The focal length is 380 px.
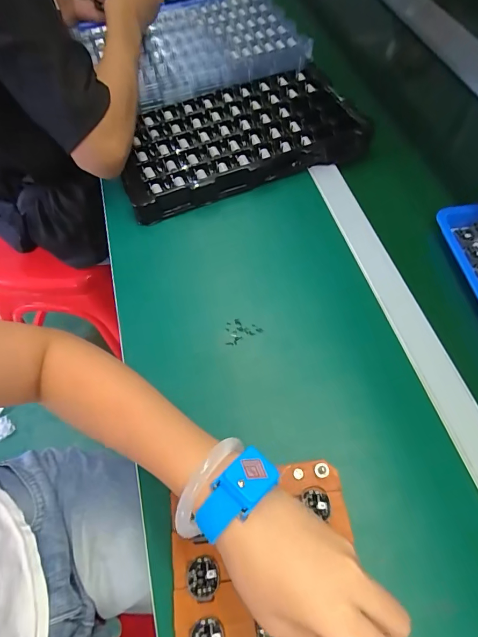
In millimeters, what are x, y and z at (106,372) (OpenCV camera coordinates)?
(-99, 40, 279)

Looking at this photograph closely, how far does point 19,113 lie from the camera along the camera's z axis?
458mm

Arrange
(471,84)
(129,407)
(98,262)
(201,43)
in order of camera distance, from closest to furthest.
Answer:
(129,407), (201,43), (98,262), (471,84)

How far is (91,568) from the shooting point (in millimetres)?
398

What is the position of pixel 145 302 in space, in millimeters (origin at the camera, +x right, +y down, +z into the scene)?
(-109, -18, 439)

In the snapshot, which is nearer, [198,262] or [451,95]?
[198,262]

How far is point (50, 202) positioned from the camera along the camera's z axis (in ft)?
2.002

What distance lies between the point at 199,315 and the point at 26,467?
0.267 metres

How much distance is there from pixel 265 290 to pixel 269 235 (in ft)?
0.274

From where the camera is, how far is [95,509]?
416 millimetres

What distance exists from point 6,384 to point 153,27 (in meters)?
0.644

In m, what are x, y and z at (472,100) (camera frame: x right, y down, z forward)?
(0.700, -0.653, 1.125)

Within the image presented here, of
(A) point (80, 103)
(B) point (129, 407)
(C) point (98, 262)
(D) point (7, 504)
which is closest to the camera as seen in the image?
(B) point (129, 407)

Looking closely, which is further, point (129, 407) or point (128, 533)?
point (128, 533)

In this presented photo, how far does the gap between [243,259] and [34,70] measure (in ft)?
0.976

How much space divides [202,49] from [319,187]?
0.309 meters

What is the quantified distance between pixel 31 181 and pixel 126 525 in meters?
0.503

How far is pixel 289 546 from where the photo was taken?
0.212m

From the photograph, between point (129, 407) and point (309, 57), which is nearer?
point (129, 407)

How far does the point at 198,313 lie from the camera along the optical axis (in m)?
0.436

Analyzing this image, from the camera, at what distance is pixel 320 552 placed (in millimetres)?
210

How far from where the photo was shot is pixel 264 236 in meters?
0.491

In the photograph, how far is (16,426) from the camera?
42.54 inches
